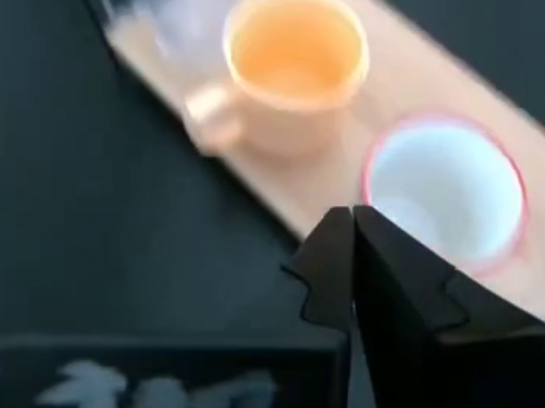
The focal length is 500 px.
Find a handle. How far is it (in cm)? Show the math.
Position in the image: (211, 117)
Opposite edges: (184, 126), (237, 113)
Apparent span = √((237 − 184)² + (126 − 113)²) = 55 px
True span ≈ 3.5 cm
Depth = focal length × true span ÷ apparent span = 500 × 3.5 ÷ 55 = 31.8 cm
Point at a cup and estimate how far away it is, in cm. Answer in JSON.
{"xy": [450, 174], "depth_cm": 28.2}
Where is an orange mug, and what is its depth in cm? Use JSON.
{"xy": [296, 60], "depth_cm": 37.2}
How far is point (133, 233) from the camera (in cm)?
37.3
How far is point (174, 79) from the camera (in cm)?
38.4
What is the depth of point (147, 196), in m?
0.386
